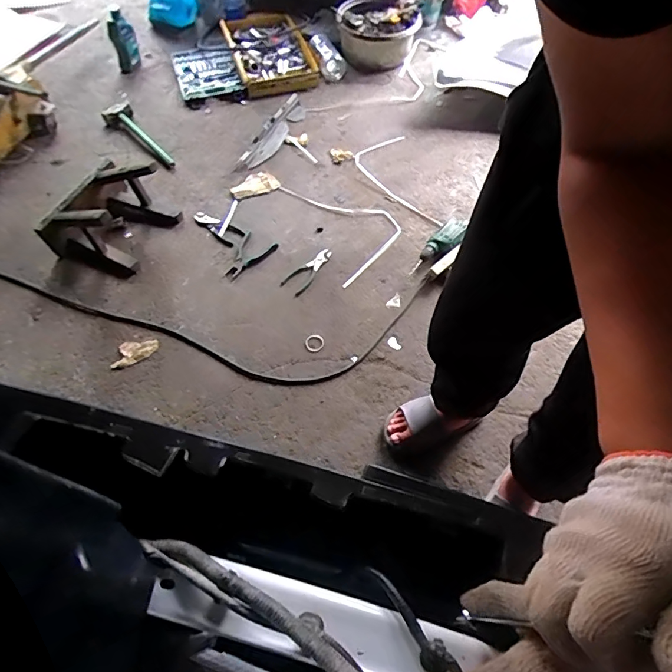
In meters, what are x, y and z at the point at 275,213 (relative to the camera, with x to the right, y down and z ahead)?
(-0.207, -0.422, 1.523)

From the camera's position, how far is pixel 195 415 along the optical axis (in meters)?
1.154

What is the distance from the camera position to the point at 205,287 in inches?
54.08

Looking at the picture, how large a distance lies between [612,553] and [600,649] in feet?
0.153

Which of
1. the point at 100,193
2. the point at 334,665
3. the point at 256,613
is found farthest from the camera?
the point at 100,193

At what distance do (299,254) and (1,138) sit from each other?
145.0 centimetres

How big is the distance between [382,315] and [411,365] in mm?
172

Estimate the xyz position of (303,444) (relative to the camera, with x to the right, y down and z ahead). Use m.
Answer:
(-0.081, 0.272, 1.116)

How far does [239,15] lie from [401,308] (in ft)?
5.631

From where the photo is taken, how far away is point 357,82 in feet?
5.975

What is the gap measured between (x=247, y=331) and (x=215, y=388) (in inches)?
7.38

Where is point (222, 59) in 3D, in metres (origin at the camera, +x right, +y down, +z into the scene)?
(-0.489, -1.190, 1.912)

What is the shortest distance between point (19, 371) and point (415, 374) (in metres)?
1.127

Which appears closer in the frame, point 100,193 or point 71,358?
point 71,358

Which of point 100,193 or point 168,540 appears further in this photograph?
point 100,193

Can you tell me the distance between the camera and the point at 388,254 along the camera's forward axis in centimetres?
141.1

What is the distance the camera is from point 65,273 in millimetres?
1464

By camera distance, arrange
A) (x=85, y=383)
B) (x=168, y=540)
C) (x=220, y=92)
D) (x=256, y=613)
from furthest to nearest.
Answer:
(x=220, y=92)
(x=85, y=383)
(x=168, y=540)
(x=256, y=613)

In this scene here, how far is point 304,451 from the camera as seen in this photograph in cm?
110.7

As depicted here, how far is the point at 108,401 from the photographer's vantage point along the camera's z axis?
3.876 ft

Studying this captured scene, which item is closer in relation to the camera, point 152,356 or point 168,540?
point 168,540

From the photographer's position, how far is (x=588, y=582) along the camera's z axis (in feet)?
0.805

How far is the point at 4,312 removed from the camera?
141.3cm
